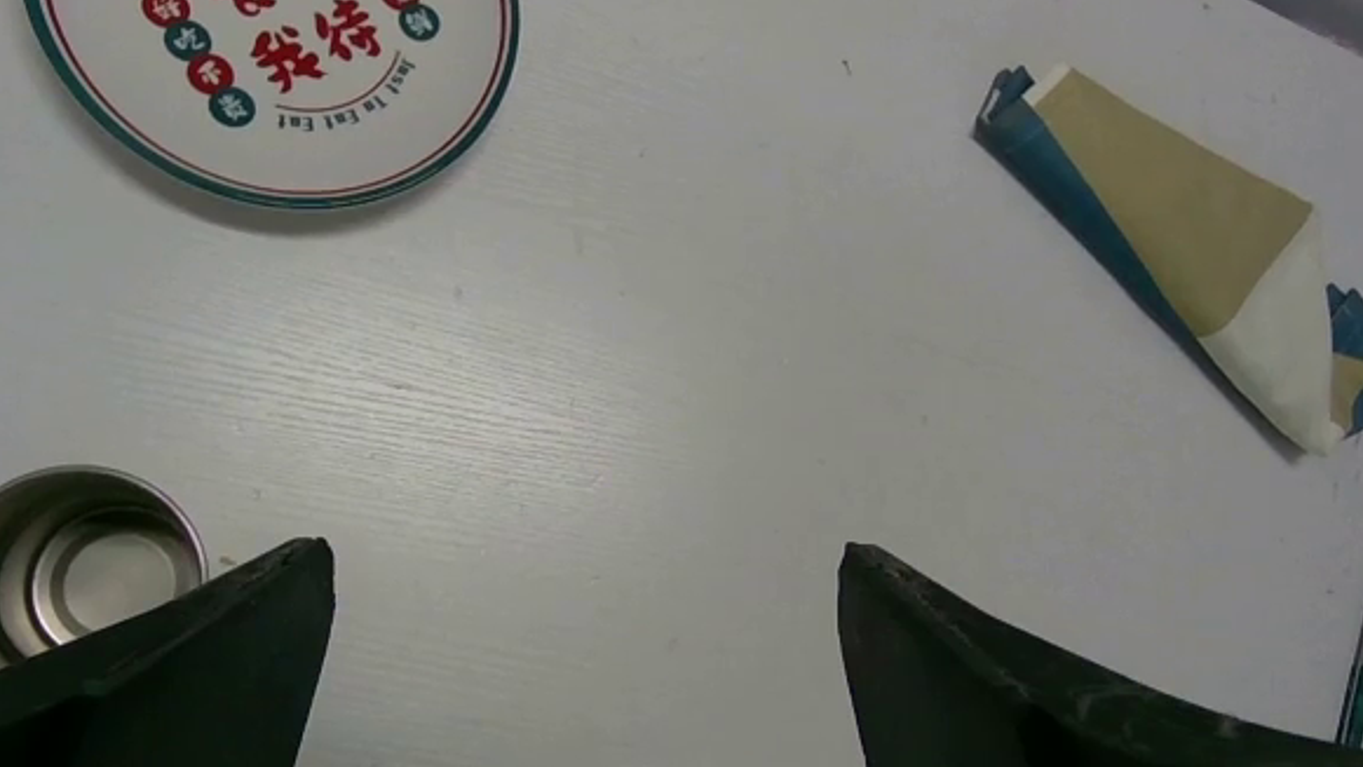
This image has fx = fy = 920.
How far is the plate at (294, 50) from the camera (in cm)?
37.5
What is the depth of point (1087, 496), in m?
0.528
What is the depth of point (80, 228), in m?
0.371
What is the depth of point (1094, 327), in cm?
54.5
